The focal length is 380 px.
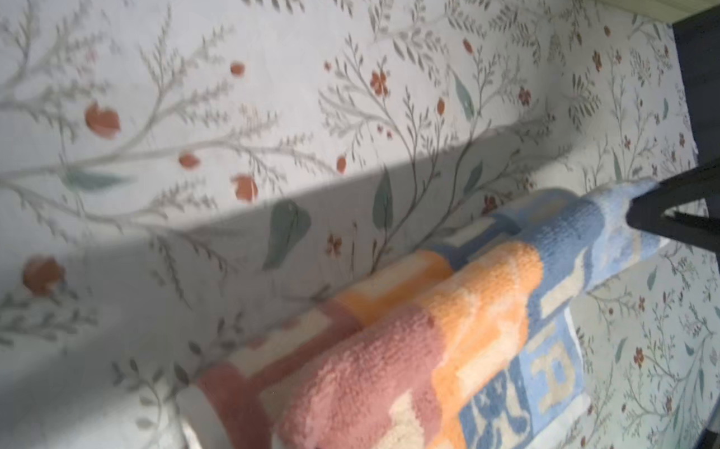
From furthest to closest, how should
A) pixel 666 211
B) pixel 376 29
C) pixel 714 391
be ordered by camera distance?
pixel 714 391 > pixel 666 211 > pixel 376 29

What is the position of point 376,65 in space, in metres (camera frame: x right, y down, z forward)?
(0.007, -0.077, 0.210)

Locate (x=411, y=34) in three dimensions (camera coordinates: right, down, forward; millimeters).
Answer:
(27, -100, 230)

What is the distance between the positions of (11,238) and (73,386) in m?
0.048

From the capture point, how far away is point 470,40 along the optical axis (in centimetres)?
26.5

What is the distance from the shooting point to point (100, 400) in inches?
4.36

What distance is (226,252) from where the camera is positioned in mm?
145

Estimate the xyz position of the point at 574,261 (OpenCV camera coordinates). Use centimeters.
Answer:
(9.7, 1.7, 19.2)

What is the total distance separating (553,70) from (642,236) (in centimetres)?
14.6

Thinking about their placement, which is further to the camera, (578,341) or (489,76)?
(578,341)

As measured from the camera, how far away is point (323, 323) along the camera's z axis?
145mm

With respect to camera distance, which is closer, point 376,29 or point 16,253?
point 16,253

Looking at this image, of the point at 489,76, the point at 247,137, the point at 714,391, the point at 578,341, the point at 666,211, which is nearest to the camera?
the point at 247,137

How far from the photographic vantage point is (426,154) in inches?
8.94

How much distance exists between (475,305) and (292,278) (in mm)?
74

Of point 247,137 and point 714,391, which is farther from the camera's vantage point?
point 714,391

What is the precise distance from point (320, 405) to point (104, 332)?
0.081 meters

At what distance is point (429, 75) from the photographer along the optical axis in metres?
0.236

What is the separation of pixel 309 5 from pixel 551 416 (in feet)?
0.881

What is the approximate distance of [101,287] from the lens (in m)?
0.115

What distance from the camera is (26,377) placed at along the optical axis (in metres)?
0.099

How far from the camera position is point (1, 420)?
94mm

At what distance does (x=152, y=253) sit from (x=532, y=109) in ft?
0.911
